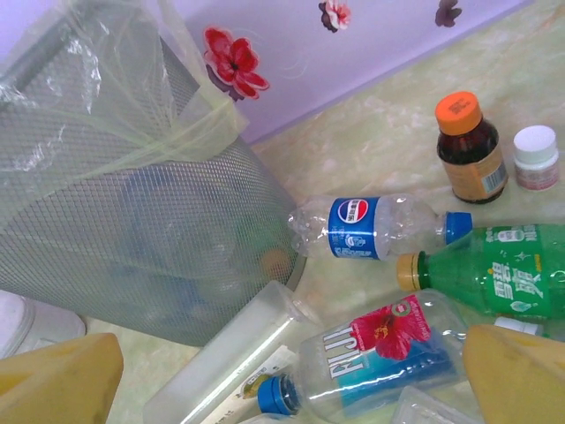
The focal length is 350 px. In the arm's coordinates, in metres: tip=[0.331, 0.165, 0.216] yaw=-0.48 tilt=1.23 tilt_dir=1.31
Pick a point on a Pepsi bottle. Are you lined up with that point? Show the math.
Pepsi bottle: pixel (370, 228)
Going straight down, the gripper lands: below the image
Offset right in the image ≈ -0.011 m
Offset up in the image ≈ 0.145 m
Image right, in the arm's axes = (cos(yaw), sin(yaw)) = (cos(-0.48), sin(-0.48)) = (0.887, -0.462)
Image up, in the arm's axes = (-sin(yaw), cos(yaw)) = (0.462, 0.887)
Move = offset right * image right + offset up * image up = -0.011 * (0.887, -0.462) + 0.145 * (0.462, 0.887) = (0.057, 0.134) m
New position = tip + move = (0.331, 0.165) + (0.057, 0.134) = (0.388, 0.299) m
Length of the move = sqrt(0.057^2 + 0.134^2) = 0.146 m
Lined up (within 0.02 m)? 0.146 >= 0.02, so no
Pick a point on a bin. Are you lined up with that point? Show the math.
Bin: pixel (132, 220)
Going straight down, the gripper lands: below the image
Offset right in the image ≈ -0.125 m
Offset up in the image ≈ 0.112 m
Image right, in the arm's axes = (cos(yaw), sin(yaw)) = (cos(-0.48), sin(-0.48)) = (0.887, -0.462)
Image up, in the arm's axes = (-sin(yaw), cos(yaw)) = (0.462, 0.887)
Move = offset right * image right + offset up * image up = -0.125 * (0.887, -0.462) + 0.112 * (0.462, 0.887) = (-0.059, 0.157) m
New position = tip + move = (0.331, 0.165) + (-0.059, 0.157) = (0.272, 0.322) m
Length of the move = sqrt((-0.059)^2 + 0.157^2) = 0.168 m
Lined up (within 0.02 m)? 0.168 >= 0.02, so no
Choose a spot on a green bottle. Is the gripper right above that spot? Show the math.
Green bottle: pixel (485, 274)
Going straight down, the gripper lands: below the image
Offset right in the image ≈ 0.054 m
Offset up in the image ≈ 0.078 m
Image right, in the arm's axes = (cos(yaw), sin(yaw)) = (cos(-0.48), sin(-0.48)) = (0.887, -0.462)
Image up, in the arm's axes = (-sin(yaw), cos(yaw)) = (0.462, 0.887)
Move = offset right * image right + offset up * image up = 0.054 * (0.887, -0.462) + 0.078 * (0.462, 0.887) = (0.084, 0.044) m
New position = tip + move = (0.331, 0.165) + (0.084, 0.044) = (0.415, 0.209) m
Length of the move = sqrt(0.084^2 + 0.044^2) = 0.095 m
Lined up (within 0.02 m)? 0.095 >= 0.02, so no
